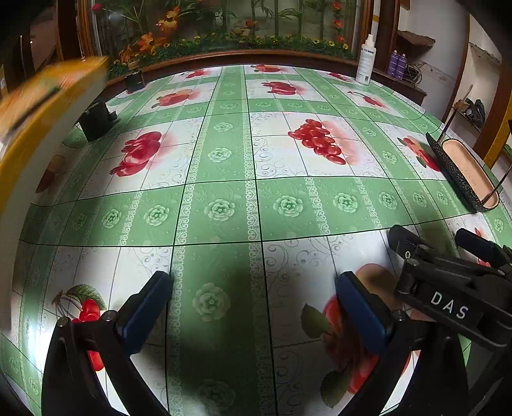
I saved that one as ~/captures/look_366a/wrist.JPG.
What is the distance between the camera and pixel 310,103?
Approximately 27.3 centimeters.
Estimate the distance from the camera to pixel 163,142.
It's about 20.6 centimeters away.
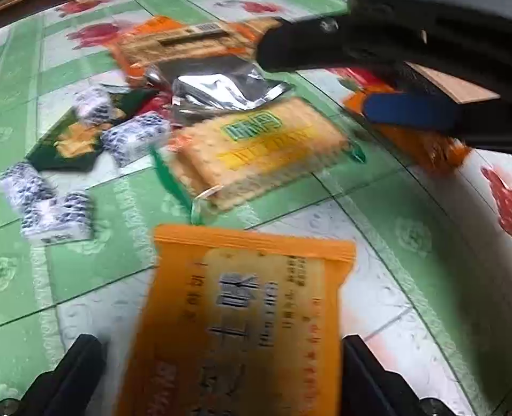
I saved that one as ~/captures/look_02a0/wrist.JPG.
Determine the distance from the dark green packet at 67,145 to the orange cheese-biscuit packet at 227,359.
Estimated: 14.7 centimeters.
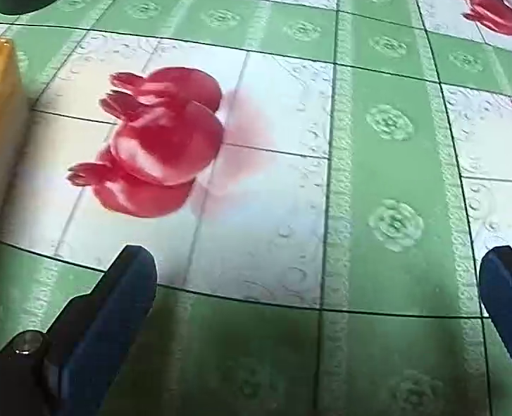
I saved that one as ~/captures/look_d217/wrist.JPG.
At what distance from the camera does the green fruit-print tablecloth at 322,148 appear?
That's 18.4 centimeters.
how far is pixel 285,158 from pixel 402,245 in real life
Somewhere around 6.0 centimeters.
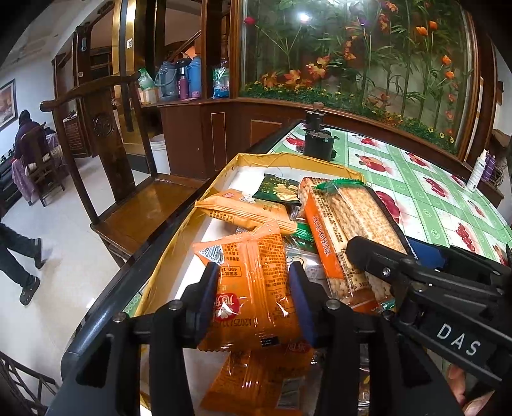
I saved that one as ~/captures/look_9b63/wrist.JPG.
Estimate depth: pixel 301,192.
The depth is 17.1 centimeters.
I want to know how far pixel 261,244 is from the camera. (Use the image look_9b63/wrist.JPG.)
It's about 12.5 centimeters away.
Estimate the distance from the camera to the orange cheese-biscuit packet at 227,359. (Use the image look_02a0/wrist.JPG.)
Maybe 9.3 centimeters.
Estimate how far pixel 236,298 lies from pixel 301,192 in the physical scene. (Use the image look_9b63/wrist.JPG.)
That's roughly 10.9 centimeters.
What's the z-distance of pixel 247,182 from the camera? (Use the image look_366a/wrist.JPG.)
16.2 centimeters or so.
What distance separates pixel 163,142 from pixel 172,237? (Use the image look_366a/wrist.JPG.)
~13.7 centimeters
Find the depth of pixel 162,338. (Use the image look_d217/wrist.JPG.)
About 13.4 centimeters from the camera.
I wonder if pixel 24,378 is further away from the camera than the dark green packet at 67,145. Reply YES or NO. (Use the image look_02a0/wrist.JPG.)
NO
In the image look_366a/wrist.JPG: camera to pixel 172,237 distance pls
Its depth is about 13.1 centimeters.
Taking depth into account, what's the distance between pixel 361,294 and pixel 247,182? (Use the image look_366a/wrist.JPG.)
Looks like 12.0 centimeters.
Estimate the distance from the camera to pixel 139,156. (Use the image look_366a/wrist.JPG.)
About 19.2 centimeters.
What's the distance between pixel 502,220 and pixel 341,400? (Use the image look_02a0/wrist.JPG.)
Best guess: 16.6 centimeters.
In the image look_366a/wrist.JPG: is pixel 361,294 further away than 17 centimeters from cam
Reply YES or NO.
NO
